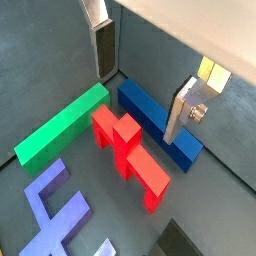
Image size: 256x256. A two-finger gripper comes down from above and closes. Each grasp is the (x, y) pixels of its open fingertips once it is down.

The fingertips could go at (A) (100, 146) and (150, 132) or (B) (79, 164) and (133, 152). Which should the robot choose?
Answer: A

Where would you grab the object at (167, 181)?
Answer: [[108, 156], [142, 128]]

